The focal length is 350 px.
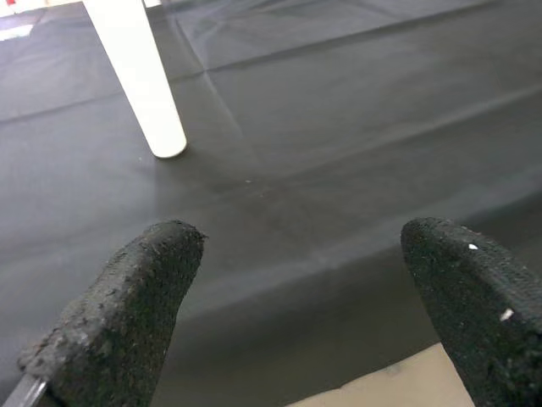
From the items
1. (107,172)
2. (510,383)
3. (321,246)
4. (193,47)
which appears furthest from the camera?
(193,47)

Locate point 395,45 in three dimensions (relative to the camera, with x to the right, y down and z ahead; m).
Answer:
(0.148, -0.191, 0.426)

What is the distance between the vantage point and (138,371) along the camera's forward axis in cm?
6.5

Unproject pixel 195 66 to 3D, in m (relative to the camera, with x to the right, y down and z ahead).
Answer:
(-0.099, -0.167, 0.431)

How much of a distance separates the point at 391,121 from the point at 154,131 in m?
0.218

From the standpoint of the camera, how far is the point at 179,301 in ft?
0.288

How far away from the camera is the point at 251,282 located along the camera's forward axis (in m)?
0.226

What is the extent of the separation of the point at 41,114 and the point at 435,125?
41.7cm

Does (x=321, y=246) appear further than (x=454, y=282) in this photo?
Yes

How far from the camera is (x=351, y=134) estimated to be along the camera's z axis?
32.1 centimetres

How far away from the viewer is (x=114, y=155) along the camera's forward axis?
328mm

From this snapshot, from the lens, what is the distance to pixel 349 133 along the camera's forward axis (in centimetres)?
32.3

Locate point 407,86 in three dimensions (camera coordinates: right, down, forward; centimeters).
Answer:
(14.0, -12.1, 36.6)

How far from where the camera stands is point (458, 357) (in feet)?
0.249

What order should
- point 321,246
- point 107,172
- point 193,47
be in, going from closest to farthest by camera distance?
1. point 321,246
2. point 107,172
3. point 193,47

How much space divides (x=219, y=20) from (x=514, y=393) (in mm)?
572

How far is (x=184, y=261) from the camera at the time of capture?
8.9 cm

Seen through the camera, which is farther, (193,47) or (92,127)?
(193,47)

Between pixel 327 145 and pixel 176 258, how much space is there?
9.82 inches

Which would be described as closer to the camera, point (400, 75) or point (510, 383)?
point (510, 383)

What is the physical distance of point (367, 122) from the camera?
1.087 feet

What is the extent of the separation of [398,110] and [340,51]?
13.7 centimetres
